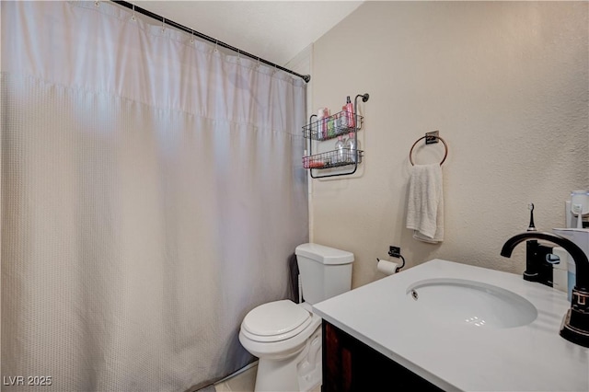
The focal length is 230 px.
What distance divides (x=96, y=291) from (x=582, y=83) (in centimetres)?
210

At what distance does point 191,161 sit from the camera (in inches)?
53.2

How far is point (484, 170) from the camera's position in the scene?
3.18ft

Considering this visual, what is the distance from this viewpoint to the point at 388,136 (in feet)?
4.32

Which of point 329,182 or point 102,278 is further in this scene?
point 329,182

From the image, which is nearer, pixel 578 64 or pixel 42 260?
pixel 578 64

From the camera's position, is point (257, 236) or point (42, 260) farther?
point (257, 236)

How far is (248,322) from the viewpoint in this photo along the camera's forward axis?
124 centimetres

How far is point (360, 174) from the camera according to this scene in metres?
1.48

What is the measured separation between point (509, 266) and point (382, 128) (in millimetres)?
874

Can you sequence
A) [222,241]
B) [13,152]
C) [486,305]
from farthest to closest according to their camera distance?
1. [222,241]
2. [13,152]
3. [486,305]

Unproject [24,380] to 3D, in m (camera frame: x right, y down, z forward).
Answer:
(-1.13, 0.77, 0.95)

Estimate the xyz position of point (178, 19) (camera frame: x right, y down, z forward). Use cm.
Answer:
(-77, -116, 151)

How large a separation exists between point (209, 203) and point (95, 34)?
0.98 m

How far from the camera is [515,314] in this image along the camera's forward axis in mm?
680

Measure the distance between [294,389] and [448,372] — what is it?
1.13m

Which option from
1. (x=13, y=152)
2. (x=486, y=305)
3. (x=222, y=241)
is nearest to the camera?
(x=486, y=305)

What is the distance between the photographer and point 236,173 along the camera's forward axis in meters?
1.51

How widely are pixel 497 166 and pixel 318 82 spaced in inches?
50.6

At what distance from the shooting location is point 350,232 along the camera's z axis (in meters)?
1.53

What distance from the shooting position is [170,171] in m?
1.29

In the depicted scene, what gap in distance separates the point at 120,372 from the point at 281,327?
2.66 ft

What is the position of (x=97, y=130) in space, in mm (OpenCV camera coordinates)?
(-942, -314, 1092)
